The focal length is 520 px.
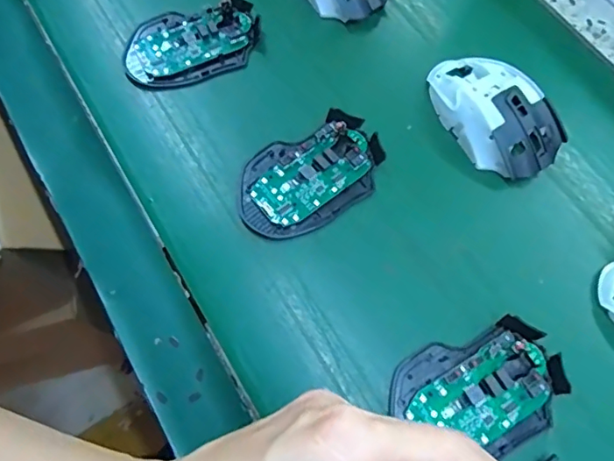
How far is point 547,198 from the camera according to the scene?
1.308 feet

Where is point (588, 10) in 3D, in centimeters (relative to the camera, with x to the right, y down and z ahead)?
(25.4, -20.1, 47.1)

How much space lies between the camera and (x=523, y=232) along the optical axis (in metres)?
0.387

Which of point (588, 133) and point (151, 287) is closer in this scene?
point (151, 287)

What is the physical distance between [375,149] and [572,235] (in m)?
0.156

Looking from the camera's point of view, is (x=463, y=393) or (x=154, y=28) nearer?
(x=463, y=393)

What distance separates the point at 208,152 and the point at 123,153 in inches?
2.55

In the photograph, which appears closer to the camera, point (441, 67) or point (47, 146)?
point (47, 146)

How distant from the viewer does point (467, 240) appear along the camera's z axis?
1.258ft

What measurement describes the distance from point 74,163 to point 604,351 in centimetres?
40.3

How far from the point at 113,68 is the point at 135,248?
6.18 inches

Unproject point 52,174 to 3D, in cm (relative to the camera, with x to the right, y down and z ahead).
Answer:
(-19.3, -4.2, 37.6)

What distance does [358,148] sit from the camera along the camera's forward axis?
1.276ft

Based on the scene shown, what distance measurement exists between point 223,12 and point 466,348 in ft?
1.053

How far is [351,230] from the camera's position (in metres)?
0.377

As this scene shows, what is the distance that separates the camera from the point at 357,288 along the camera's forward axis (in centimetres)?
36.4

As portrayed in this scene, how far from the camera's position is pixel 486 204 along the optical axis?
1.296ft

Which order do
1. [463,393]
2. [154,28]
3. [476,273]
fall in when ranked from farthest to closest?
[154,28] → [476,273] → [463,393]

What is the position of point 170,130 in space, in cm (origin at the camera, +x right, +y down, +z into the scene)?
(-10.8, -7.9, 39.5)

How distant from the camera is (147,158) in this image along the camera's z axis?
387 millimetres

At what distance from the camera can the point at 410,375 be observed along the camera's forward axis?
0.345 meters

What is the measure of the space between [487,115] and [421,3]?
5.57 inches

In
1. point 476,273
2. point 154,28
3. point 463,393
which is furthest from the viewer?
point 154,28
